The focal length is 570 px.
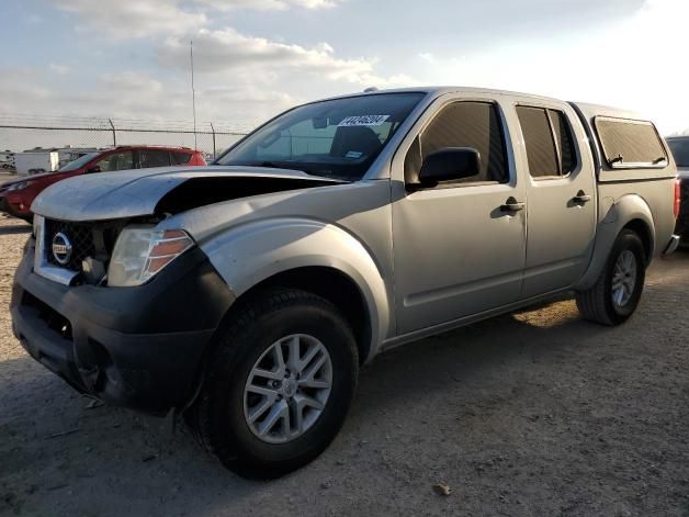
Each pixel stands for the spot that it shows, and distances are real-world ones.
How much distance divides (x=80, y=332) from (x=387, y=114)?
2006 millimetres

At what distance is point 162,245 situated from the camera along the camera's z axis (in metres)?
2.24

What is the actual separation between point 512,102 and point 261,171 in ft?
6.49

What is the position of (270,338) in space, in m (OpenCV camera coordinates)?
(-0.32, 0.34, 2.42)

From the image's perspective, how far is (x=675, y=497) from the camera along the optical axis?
247cm

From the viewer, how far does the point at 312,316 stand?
2562 mm

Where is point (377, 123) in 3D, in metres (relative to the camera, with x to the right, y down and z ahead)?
(0.19, -0.77, 3.27)

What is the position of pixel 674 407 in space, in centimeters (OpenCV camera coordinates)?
(194, 88, 335)

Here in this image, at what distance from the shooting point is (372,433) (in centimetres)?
304

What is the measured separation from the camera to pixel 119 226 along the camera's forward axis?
7.95ft

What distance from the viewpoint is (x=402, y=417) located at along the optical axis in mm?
3229

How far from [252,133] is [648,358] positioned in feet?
10.9

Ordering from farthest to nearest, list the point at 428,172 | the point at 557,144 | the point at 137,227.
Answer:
the point at 557,144
the point at 428,172
the point at 137,227

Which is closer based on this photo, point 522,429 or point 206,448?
point 206,448

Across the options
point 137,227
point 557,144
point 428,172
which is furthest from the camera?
point 557,144

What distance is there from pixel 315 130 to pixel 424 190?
945 millimetres

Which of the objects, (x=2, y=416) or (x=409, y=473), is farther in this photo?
(x=2, y=416)

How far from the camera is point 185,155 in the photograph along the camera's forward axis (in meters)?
11.8

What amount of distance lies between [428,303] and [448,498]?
42.0 inches

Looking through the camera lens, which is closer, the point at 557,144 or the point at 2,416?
the point at 2,416

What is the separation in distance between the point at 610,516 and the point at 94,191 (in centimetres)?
261

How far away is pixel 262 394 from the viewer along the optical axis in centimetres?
251

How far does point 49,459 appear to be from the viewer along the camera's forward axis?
2761 millimetres
